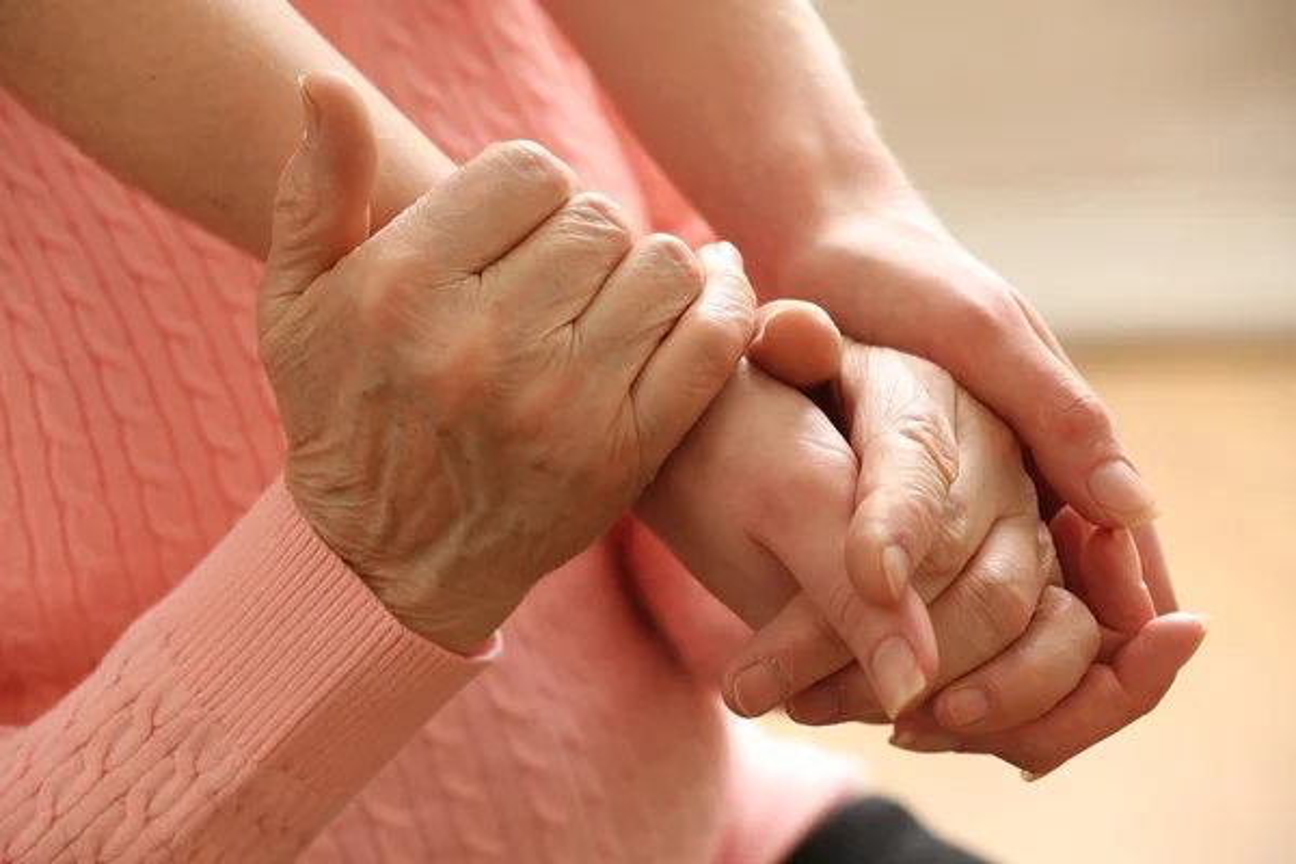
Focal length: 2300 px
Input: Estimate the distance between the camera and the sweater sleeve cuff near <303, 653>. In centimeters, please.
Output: 53.3 centimetres
